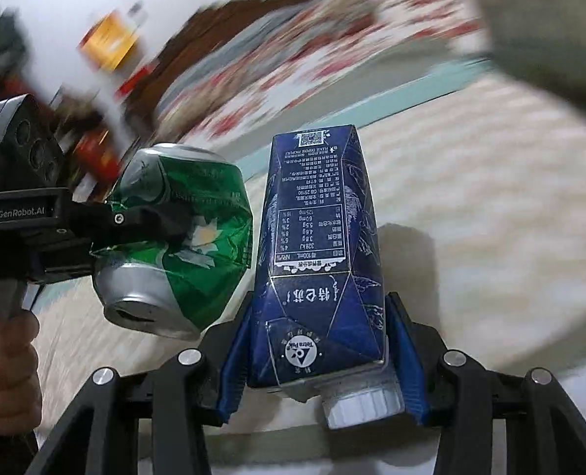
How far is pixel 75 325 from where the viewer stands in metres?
0.345

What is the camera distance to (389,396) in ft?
0.286

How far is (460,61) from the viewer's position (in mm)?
314

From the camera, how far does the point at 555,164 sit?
0.462ft

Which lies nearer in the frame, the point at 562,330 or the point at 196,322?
the point at 562,330

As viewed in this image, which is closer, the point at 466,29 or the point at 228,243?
the point at 228,243

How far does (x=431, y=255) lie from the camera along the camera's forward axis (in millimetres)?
156

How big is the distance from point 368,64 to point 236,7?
2.002m

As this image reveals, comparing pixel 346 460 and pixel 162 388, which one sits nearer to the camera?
pixel 162 388

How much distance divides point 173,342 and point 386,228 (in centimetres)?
18.0

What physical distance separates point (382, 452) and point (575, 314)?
0.106 metres

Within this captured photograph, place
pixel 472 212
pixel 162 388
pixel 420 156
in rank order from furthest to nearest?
1. pixel 420 156
2. pixel 472 212
3. pixel 162 388

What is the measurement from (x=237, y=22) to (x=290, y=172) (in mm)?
2336

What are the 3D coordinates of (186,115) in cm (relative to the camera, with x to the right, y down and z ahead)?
(-51.8, -57.6, 130.5)

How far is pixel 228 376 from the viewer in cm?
7.6

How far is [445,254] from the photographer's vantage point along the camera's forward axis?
0.496 feet

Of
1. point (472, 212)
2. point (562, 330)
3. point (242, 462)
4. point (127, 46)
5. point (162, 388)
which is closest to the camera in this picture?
point (162, 388)

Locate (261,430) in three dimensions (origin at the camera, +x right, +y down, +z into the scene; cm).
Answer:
(-1.9, 10.0, 13.5)

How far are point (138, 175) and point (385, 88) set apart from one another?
0.342 m

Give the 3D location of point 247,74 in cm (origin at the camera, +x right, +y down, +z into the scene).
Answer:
(-23.1, -77.1, 129.2)

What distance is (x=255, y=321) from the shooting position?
100mm

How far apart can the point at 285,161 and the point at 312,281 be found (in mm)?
63

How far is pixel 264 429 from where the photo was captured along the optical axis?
0.439 ft
